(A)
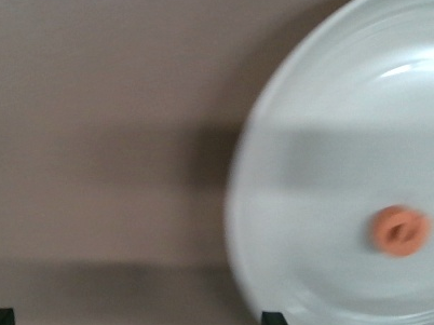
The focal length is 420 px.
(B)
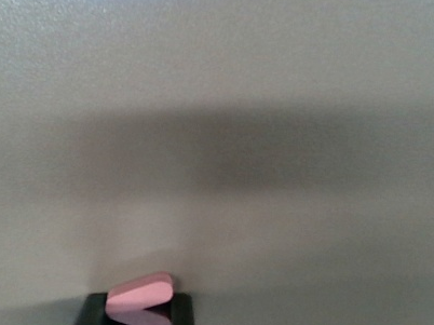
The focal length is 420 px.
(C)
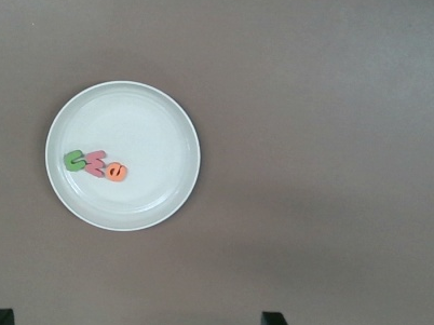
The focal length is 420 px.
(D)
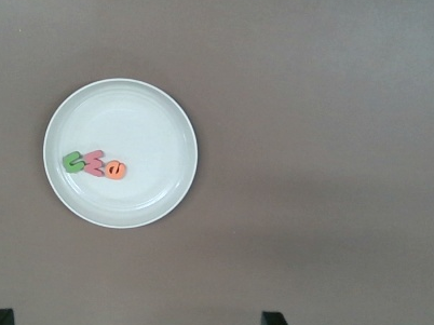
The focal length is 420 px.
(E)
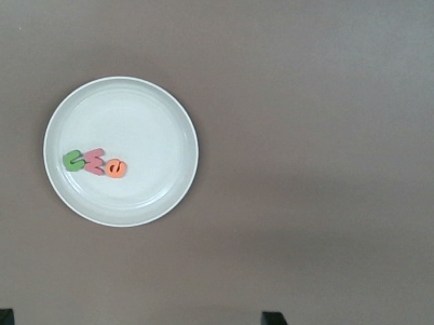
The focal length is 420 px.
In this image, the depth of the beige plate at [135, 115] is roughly 21 in.
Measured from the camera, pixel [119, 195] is 22 in away.
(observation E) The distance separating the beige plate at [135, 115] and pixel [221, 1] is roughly 7 in.
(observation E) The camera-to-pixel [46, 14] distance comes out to 20 in.
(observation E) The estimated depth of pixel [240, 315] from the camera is 25 in.
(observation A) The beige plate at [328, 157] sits 8 in from the camera.
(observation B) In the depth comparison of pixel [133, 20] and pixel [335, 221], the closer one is pixel [133, 20].
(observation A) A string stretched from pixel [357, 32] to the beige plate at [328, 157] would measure 2 in.
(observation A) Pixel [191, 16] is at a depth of 7 in.
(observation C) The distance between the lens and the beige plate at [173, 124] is 21 in.
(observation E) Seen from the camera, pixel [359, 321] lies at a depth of 26 in.
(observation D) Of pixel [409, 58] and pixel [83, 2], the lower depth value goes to pixel [83, 2].
